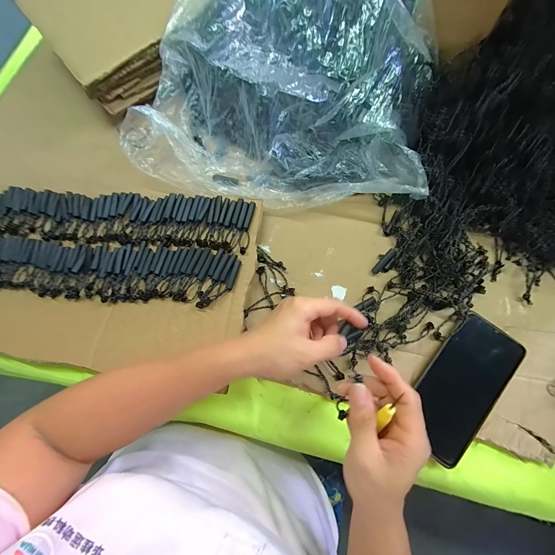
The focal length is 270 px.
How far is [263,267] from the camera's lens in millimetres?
365

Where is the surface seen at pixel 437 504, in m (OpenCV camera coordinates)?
(0.557, 0.791, 0.952)

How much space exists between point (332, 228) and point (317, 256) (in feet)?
0.15

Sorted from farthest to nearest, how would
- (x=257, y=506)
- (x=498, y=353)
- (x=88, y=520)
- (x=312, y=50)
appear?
(x=312, y=50), (x=498, y=353), (x=257, y=506), (x=88, y=520)

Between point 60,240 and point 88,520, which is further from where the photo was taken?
point 60,240

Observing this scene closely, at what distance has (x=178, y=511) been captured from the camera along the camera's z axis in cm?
20.0

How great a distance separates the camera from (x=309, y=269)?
1.206 feet

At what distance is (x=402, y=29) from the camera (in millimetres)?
339

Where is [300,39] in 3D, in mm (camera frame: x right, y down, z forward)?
(32, -326, 374)

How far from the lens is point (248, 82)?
0.32m

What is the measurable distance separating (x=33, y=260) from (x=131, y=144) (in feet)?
0.71

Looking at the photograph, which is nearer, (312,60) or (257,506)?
(257,506)

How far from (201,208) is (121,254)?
124 millimetres

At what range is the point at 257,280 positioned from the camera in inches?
14.34

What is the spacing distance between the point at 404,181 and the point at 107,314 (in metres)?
0.42

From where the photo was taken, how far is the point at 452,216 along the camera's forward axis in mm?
338

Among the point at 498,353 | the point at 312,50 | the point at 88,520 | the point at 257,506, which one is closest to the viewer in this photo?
the point at 88,520

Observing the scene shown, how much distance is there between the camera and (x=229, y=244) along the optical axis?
357 millimetres

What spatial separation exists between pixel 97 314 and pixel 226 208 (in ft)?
0.72

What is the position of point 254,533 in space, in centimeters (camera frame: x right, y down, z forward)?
(-1.7, 19.5, 20.8)

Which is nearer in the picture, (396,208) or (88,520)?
(88,520)

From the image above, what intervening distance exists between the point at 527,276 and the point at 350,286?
8.43 inches

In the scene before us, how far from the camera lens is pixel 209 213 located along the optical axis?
14.60 inches
